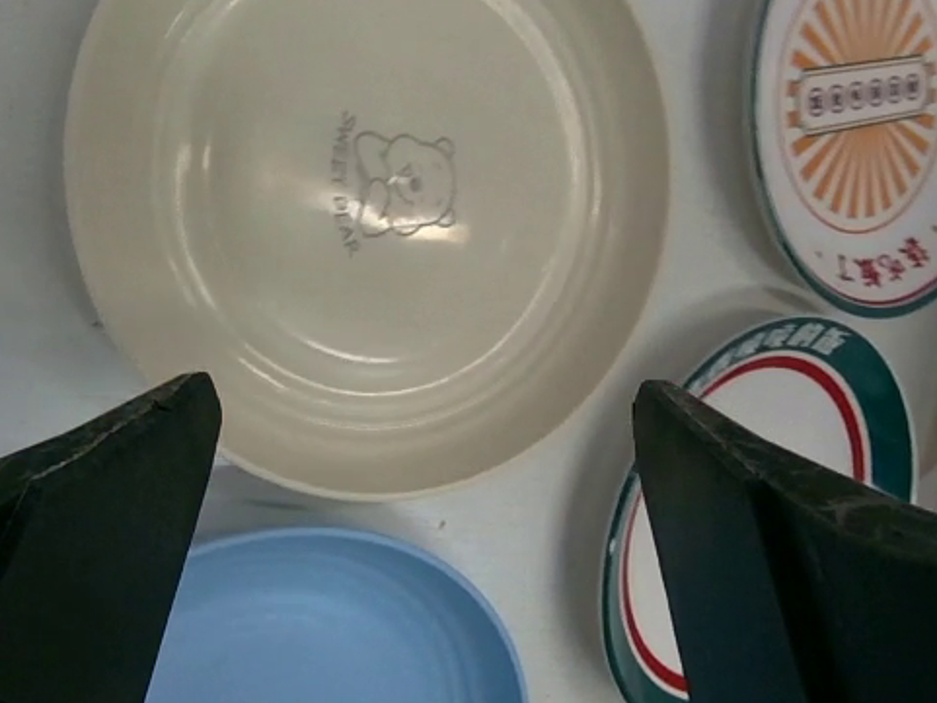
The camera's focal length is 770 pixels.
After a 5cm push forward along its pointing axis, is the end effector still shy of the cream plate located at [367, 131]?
Yes
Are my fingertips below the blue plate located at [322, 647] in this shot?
No
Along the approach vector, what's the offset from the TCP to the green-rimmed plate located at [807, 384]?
11.6cm
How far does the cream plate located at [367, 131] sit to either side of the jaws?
2.2cm left
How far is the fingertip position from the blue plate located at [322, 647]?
15.1cm
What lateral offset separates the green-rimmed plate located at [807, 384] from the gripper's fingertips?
17.1cm right
